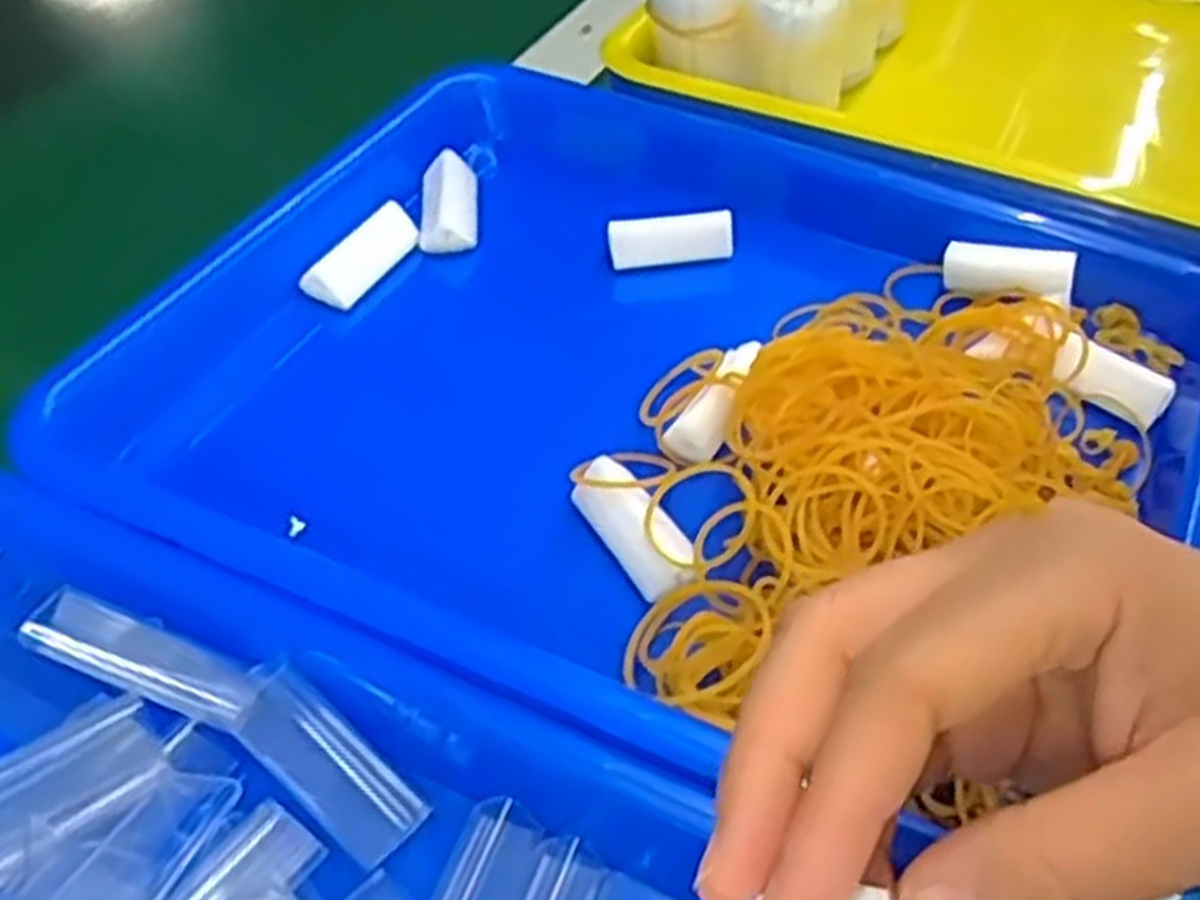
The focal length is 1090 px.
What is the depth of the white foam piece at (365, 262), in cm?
39.6
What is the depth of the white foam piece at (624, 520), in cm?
31.6
